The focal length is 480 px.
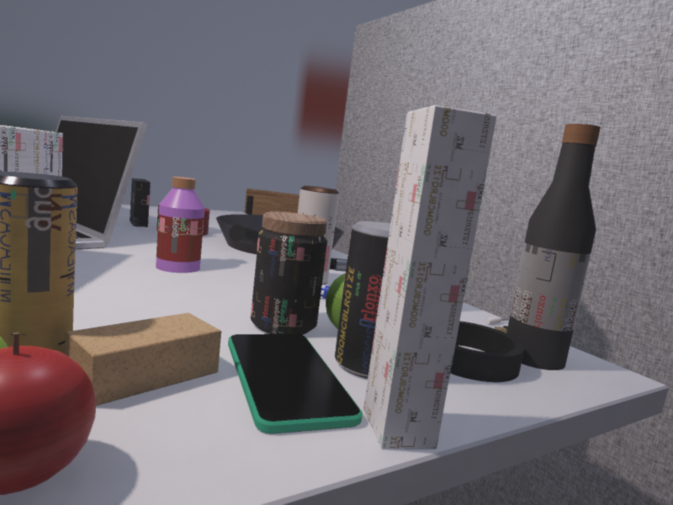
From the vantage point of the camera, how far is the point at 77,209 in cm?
78.7

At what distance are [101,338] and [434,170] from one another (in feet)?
0.78

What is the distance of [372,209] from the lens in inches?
54.57

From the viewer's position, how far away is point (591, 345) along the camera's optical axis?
0.84 meters

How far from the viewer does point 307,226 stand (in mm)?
438

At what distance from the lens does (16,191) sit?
29.1 centimetres

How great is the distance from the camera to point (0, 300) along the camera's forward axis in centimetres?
30.2

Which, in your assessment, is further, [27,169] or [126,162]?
[126,162]

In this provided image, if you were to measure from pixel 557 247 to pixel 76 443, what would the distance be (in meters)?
0.40

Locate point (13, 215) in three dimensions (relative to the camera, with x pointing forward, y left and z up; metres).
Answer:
(0.293, 0.199, 0.023)

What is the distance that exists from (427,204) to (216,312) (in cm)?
30.6

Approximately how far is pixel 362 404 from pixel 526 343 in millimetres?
203

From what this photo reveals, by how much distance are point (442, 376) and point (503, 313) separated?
76.5 cm

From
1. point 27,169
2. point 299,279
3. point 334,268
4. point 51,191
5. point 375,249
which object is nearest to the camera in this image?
point 51,191

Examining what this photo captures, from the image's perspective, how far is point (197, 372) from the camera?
0.35m

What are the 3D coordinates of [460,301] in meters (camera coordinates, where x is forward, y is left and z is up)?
(0.281, -0.073, -0.029)

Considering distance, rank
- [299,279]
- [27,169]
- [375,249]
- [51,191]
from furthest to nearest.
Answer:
[27,169]
[299,279]
[375,249]
[51,191]

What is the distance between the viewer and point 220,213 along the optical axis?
4.261 feet

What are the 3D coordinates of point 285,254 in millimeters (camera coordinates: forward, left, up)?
(437, 47, -2)

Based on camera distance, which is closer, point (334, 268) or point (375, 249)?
point (375, 249)

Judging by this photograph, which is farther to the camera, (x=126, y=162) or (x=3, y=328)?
(x=126, y=162)

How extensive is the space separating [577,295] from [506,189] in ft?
1.92

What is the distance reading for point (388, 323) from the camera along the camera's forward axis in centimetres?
29.8
